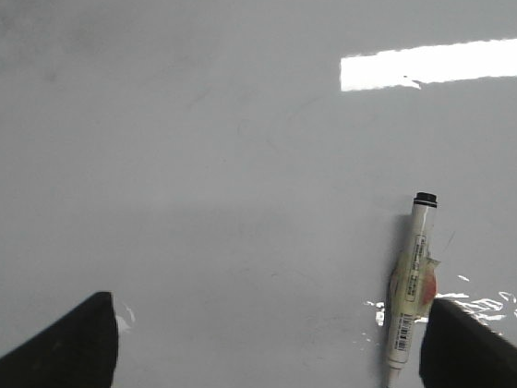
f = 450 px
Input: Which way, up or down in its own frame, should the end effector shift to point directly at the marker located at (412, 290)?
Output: down
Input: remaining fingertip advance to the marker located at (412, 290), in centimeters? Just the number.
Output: 16.0
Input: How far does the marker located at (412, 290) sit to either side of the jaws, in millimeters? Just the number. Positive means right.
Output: 94
